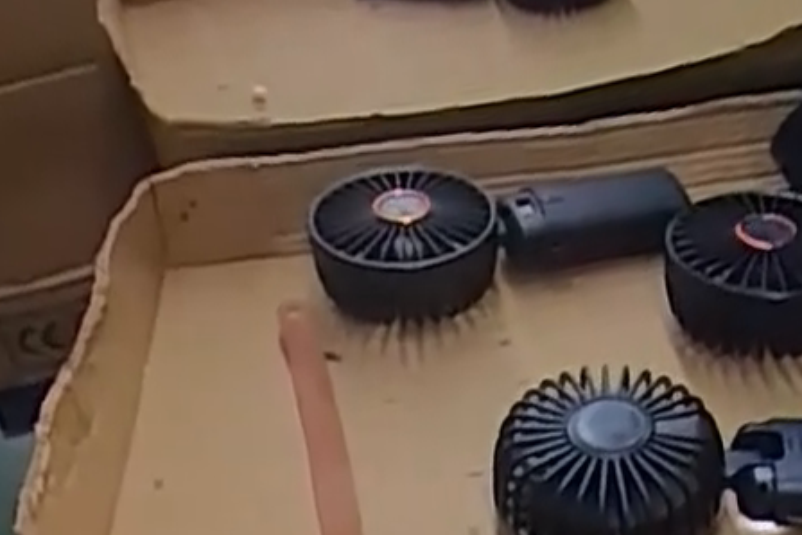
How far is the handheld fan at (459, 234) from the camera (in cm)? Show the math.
Endpoints: (308, 244), (662, 244)
Real size ≈ 17.6 cm
Size in the image = 662 − 308 = 354 px
Focal length ≈ 1250 px
Depth = focal length × real size ÷ size in the image = 1250 × 17.6 ÷ 354 = 62.1 cm
